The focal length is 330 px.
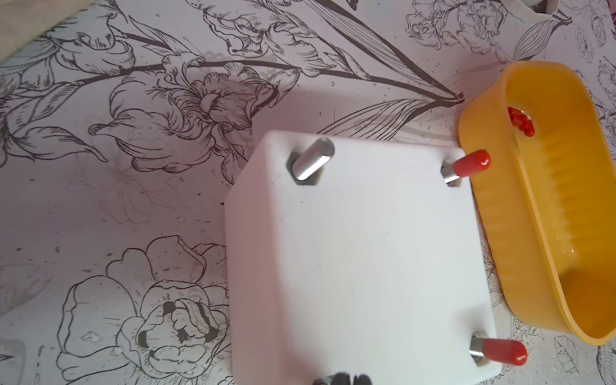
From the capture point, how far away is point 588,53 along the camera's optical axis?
49.1 cm

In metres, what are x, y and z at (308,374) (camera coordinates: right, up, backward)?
(0.001, -0.059, -0.113)

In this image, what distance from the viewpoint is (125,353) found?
0.621 ft

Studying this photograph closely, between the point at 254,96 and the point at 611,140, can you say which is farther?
the point at 611,140

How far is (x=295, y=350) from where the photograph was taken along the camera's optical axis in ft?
0.371

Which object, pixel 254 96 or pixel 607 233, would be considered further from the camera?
pixel 607 233

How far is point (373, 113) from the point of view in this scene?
0.291 meters

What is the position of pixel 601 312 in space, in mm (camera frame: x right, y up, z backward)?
(285, -109, -278)

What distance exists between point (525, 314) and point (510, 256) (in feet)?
0.172

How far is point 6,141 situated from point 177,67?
9.7 cm

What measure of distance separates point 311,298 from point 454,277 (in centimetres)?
7.1

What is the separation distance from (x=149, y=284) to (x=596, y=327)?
35.7 cm

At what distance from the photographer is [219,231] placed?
221 mm

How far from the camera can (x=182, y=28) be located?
24.5 cm

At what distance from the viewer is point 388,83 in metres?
0.306

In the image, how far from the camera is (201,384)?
7.76 inches

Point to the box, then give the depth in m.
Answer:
(356, 265), 0.128 m

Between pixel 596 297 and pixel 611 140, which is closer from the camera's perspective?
pixel 596 297
